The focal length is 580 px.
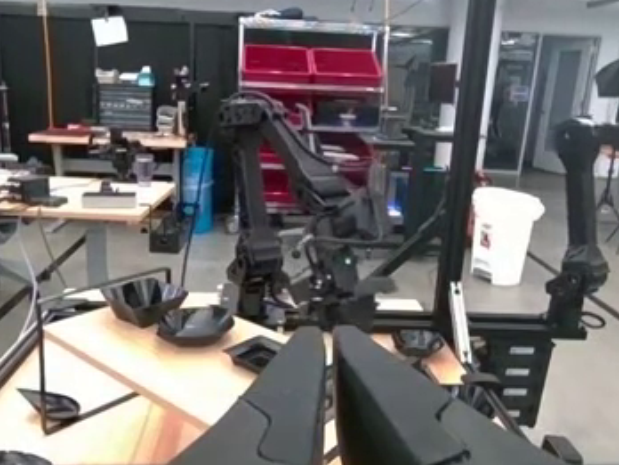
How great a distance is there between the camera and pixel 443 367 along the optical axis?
37.94 inches

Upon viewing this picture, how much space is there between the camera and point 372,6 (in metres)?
4.91

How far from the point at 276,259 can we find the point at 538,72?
4.88 metres

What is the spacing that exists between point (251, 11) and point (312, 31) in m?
0.56

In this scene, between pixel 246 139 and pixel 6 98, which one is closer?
pixel 246 139

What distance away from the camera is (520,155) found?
5.19 meters

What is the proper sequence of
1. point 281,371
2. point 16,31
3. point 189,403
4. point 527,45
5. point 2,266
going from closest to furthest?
point 281,371 → point 189,403 → point 2,266 → point 16,31 → point 527,45

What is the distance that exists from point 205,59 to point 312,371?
188.13 inches

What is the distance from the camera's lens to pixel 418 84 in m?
4.67

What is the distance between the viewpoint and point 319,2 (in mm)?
4828

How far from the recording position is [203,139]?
4.53 metres

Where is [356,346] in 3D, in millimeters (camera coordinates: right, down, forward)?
(8, 19, 95)

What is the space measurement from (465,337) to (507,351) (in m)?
0.13

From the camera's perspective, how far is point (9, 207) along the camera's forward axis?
2.07 meters

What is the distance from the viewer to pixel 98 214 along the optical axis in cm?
206.4

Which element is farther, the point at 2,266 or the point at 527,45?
the point at 527,45

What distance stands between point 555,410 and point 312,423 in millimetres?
2663

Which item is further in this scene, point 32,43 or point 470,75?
point 32,43

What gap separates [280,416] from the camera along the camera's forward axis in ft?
0.23

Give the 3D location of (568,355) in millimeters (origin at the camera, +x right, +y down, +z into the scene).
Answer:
(1296, 619, 2933)

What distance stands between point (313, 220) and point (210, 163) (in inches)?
136.21

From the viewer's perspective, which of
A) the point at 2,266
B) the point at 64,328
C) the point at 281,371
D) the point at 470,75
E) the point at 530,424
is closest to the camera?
the point at 281,371

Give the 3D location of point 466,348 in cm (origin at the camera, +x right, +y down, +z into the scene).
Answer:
(26.9, 20.0, 100.0)
